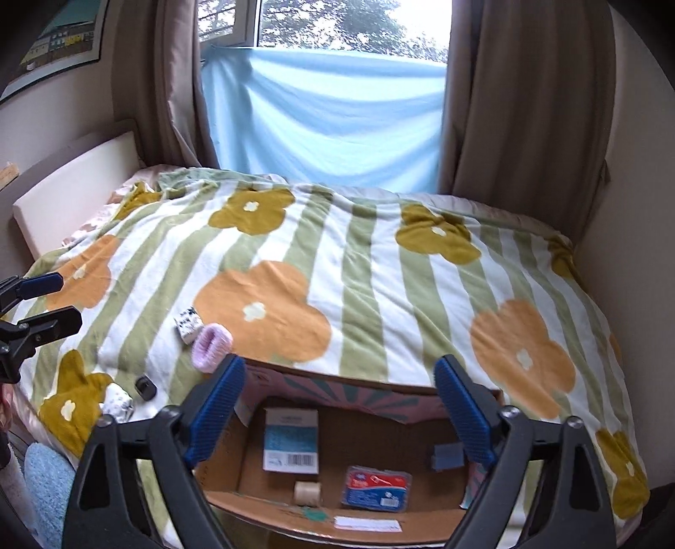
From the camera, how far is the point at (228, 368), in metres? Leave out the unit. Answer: 0.094
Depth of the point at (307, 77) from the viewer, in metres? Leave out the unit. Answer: 0.812
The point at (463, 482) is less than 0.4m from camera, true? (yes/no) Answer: Yes
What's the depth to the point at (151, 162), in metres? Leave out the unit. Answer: 0.944
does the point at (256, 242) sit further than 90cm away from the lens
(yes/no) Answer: No
